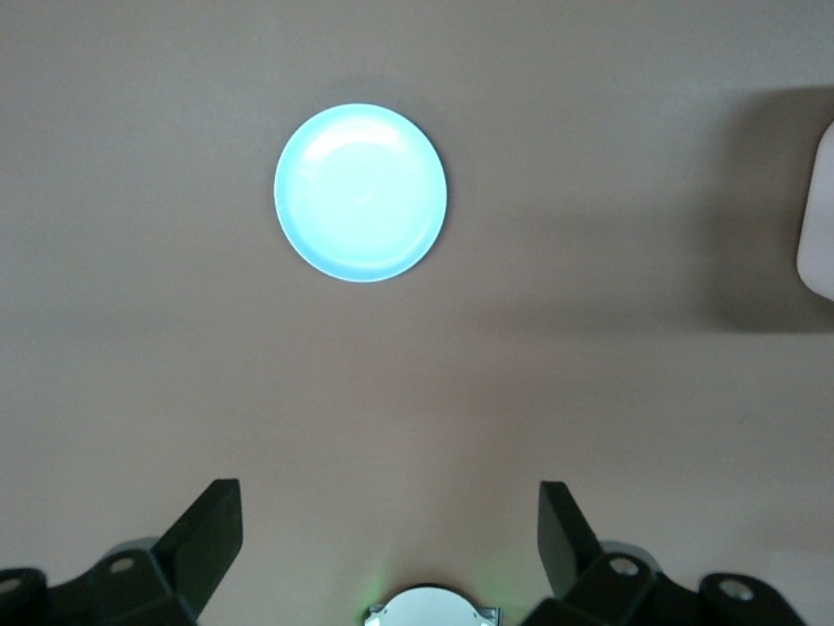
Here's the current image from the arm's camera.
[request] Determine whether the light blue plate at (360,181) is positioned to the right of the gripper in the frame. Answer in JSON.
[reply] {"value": false}
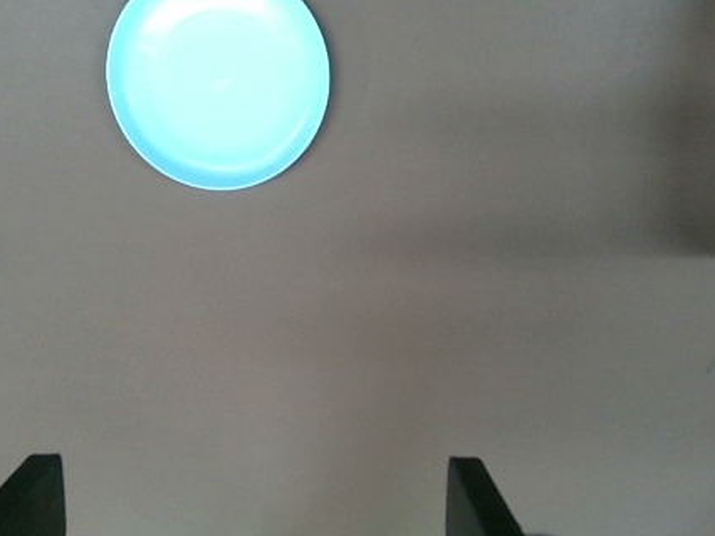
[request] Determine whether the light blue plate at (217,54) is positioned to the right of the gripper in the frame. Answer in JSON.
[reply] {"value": false}
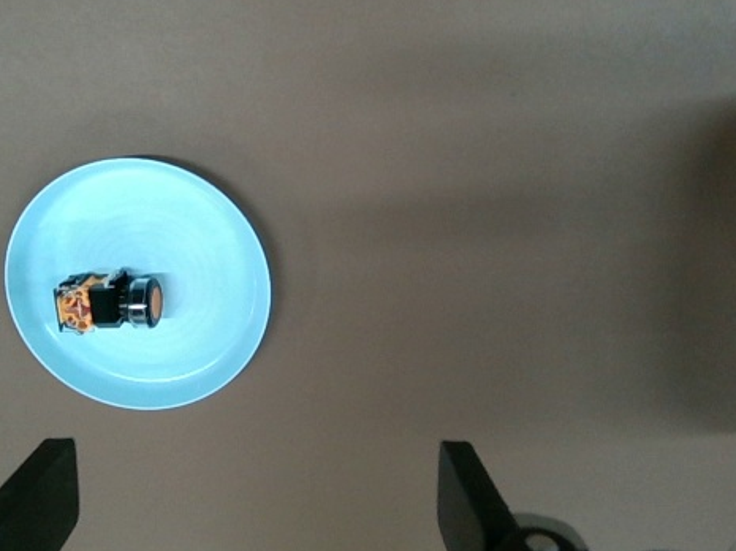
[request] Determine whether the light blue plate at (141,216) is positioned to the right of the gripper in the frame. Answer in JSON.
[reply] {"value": false}
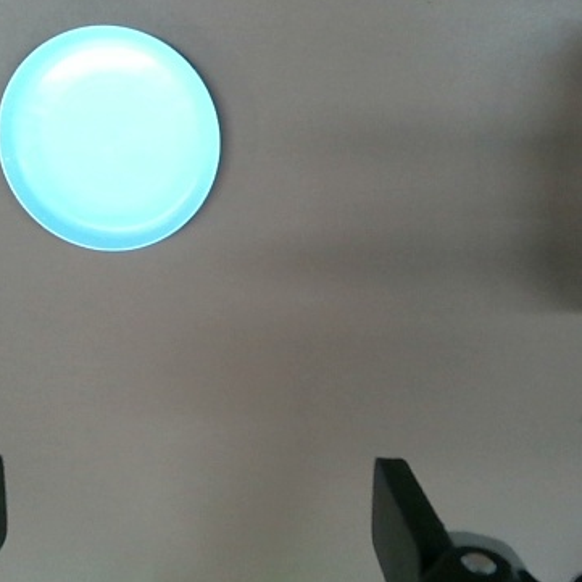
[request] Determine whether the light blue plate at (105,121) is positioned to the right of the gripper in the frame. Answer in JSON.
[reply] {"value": false}
